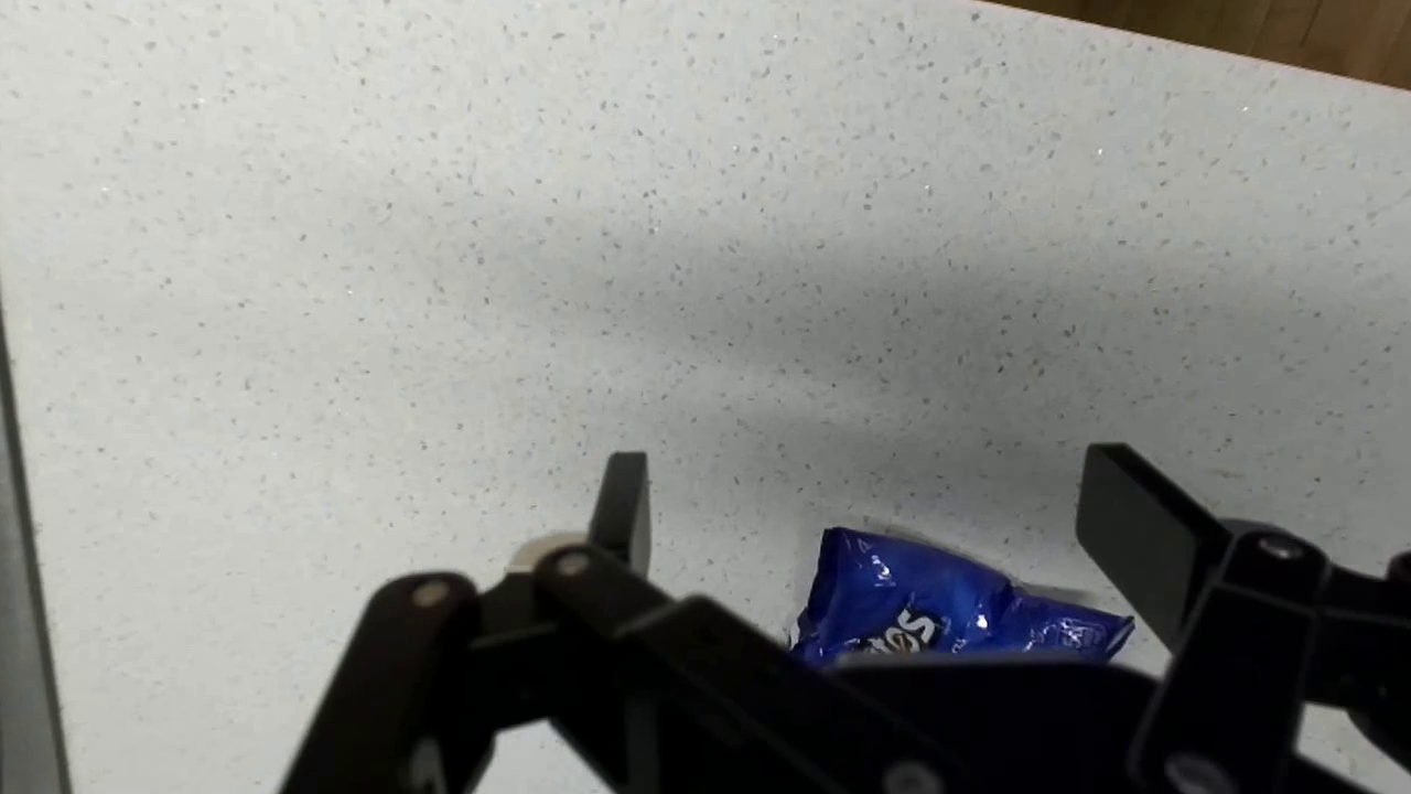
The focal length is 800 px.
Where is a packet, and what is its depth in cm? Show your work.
Location: (926, 596)
Edges: (809, 592), (1124, 645)
Apparent size = √((1124 − 809)² + (645 − 592)²) = 319 px
True size ≈ 14.0 cm
Distance = focal length × true size / apparent size = 800 × 14.0 / 319 = 35.1 cm
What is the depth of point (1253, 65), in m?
0.293
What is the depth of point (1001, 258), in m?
0.322
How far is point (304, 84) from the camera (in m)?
0.310
